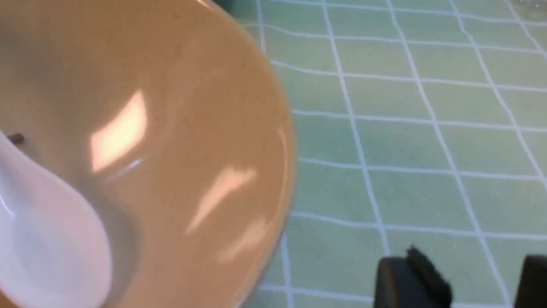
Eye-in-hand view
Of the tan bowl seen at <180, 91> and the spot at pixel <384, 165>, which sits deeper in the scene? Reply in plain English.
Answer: Measured from the camera, the farther of the tan bowl seen at <180, 91> and the spot at pixel <384, 165> is the spot at pixel <384, 165>.
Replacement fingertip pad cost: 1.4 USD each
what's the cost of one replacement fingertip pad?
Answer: One replacement fingertip pad costs 1.4 USD.
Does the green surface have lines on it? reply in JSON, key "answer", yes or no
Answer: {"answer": "yes"}
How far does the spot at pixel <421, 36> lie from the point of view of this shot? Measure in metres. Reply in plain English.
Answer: The distance from the camera to the spot at pixel <421, 36> comes out to 0.371 m.
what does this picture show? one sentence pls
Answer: A close-up of a glossy tan dish holding a white spoon-like item, on a green surface with a white grid.
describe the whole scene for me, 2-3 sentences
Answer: A shiny tan bowl or plate sits on the left, with a white spoon-like piece resting in it. The surface beside it is pale green with a grid of white lines. Dark gripper fingertips poke in at the bottom right.
